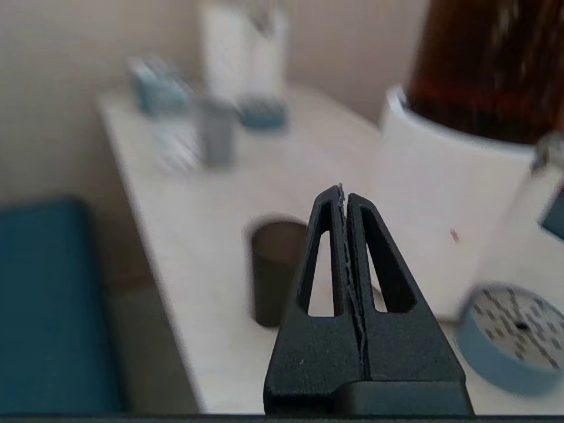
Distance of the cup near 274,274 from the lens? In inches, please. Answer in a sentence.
The cup near 274,274 lies at roughly 15.8 inches from the camera.

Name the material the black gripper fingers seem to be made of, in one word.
Plastic

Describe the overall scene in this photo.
A black two-fingered gripper points toward a pale counter or table holding a dark cup and white dispenser-like containers, one with a dark brown upper section. More containers stand blurred at the far end. A dark teal padded-looking surface is at the left, beside a plain beige wall.

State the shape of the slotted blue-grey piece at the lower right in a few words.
Round, like a short disc

